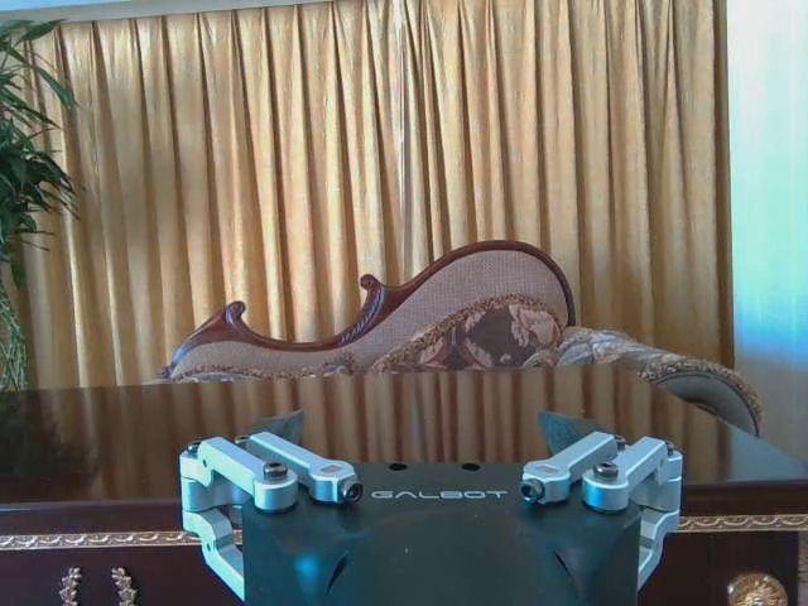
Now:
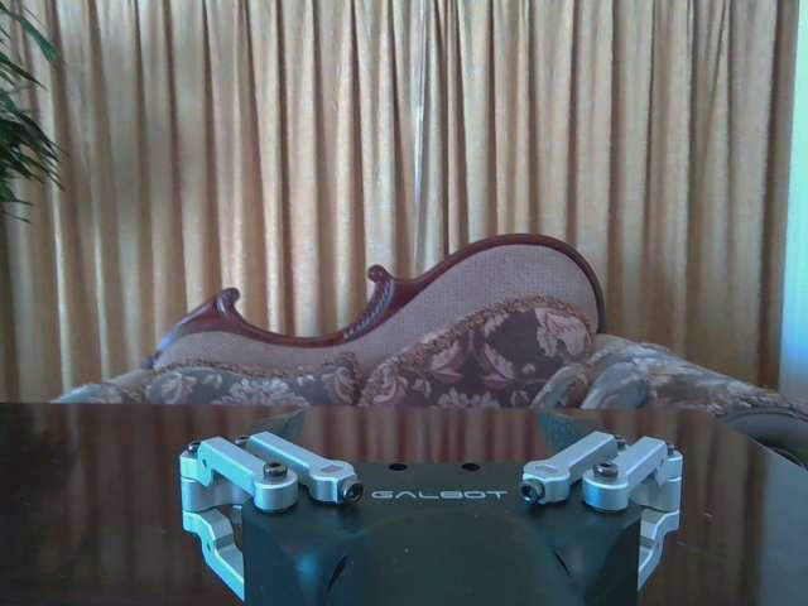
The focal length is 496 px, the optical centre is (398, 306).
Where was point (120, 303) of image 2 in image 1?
[132, 322]
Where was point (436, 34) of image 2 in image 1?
[412, 64]
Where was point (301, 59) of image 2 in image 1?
[291, 92]
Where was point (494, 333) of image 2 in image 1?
[473, 329]
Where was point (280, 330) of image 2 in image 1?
[282, 337]
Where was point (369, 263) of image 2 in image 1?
[361, 273]
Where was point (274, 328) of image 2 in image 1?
[277, 336]
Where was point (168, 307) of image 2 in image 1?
[177, 323]
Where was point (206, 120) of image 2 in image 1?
[206, 150]
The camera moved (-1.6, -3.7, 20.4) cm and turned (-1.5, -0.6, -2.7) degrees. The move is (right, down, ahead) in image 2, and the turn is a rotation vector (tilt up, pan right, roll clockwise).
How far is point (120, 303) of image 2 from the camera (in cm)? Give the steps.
Same point in image 1: (132, 322)
Lens distortion: small
With the camera's turn undone = (132, 322) rotated by (1.5, 0.6, 2.7) degrees = (139, 297)
Shift in x = 139 − 120 = 19 px
Pixels from centre = 139 − 398 = -259 px
Depth = (focal length × move right − pixels from centre × move ahead) ÷ shift = (496 × (-1.6) − (-259) × 20.4) ÷ 19 = (-793.6 − (-5283.6)) ÷ 19 = 4490 ÷ 19 = 236.3 cm
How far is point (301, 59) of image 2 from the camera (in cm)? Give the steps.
Same point in image 1: (291, 92)
Lens distortion: small
With the camera's turn undone = (291, 92) rotated by (1.5, 0.6, 2.7) degrees = (306, 72)
Shift in y = 72 − 59 = 13 px
Pixels from centre = 72 − 306 = -234 px
Depth = (focal length × move down − pixels from centre × move ahead) ÷ shift = (496 × (-3.7) − (-234) × 20.4) ÷ 13 = (-1835.2 − (-4773.6)) ÷ 13 = 2938.4 ÷ 13 = 226.0 cm
